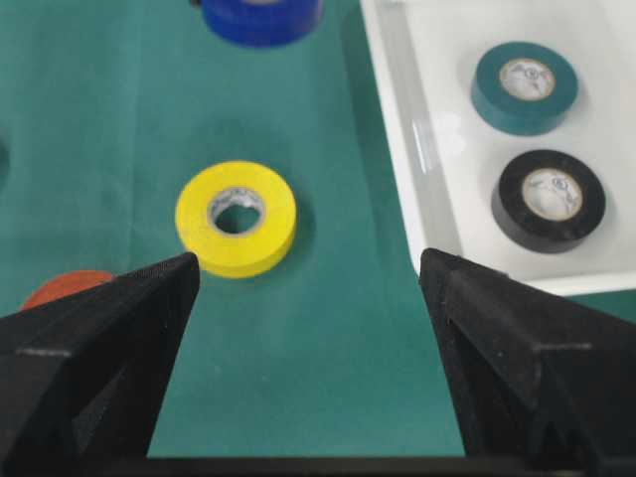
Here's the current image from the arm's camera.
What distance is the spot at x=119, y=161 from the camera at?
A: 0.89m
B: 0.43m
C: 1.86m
B
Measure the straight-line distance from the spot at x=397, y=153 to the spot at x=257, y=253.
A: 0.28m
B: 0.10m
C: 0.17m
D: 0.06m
B
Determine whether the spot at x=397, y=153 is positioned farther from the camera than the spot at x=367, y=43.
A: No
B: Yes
A
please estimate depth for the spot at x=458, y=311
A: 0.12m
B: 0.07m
A
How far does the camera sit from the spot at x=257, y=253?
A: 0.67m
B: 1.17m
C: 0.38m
C
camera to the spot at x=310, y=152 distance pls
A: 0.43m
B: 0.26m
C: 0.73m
A
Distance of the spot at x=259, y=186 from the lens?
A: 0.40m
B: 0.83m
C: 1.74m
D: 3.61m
A
